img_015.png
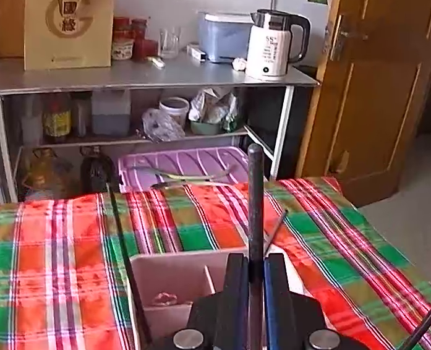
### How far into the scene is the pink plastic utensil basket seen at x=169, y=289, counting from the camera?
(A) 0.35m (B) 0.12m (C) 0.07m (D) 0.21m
A

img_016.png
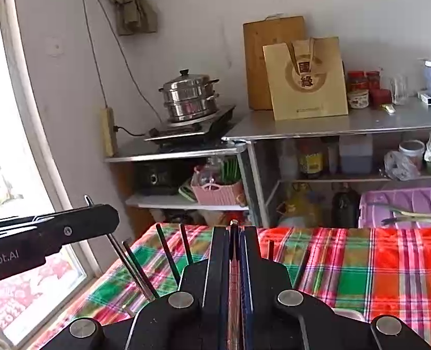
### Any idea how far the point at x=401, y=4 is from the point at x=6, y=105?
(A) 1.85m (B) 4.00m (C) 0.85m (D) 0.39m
A

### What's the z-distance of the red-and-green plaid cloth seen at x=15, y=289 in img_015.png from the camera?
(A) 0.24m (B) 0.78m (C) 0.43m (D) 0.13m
C

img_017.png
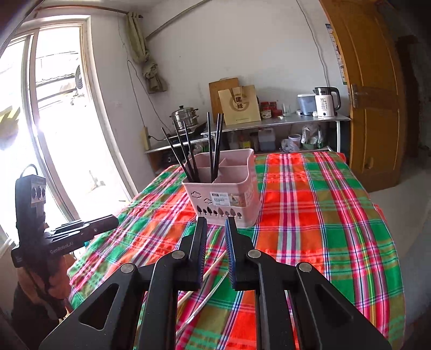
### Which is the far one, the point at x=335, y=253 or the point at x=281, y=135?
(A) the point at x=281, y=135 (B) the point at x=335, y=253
A

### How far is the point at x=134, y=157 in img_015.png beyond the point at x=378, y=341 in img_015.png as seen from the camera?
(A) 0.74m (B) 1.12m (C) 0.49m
B

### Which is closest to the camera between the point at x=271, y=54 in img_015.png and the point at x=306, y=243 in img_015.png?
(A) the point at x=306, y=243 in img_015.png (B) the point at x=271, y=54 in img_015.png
A

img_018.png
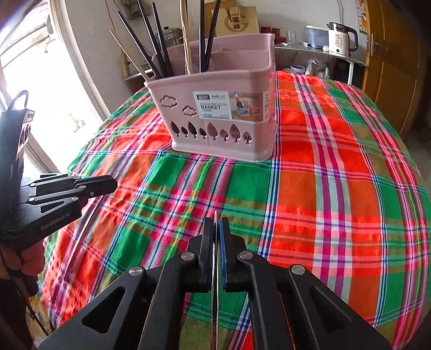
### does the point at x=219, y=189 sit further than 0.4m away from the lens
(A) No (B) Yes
A

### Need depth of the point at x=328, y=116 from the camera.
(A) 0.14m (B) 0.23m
B

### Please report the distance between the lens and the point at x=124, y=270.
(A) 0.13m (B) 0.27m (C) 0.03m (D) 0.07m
A

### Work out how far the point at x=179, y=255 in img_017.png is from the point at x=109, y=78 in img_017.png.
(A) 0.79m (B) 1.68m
B

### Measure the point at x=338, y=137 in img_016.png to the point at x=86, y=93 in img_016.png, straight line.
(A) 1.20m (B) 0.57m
A

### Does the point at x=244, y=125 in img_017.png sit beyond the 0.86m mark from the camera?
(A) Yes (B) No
A

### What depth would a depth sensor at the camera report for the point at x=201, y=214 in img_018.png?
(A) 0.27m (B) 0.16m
B

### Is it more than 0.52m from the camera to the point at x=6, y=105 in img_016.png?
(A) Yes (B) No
A

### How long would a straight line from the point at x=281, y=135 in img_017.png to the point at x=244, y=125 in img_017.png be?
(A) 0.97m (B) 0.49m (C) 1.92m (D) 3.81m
B

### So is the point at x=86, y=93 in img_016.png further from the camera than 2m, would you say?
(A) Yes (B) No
B

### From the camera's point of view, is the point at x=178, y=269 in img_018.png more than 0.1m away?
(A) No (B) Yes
A

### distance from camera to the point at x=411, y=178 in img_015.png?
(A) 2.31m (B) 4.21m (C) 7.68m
A

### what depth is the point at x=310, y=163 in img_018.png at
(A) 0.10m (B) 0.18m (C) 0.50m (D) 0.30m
B

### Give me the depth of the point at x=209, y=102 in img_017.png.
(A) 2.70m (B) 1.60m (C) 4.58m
B

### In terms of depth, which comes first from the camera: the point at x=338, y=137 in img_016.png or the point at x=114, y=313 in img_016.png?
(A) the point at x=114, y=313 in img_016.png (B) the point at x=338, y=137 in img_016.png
A

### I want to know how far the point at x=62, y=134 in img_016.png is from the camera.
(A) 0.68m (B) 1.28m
B

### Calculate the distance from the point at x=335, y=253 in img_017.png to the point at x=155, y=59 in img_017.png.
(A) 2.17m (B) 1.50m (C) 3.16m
A

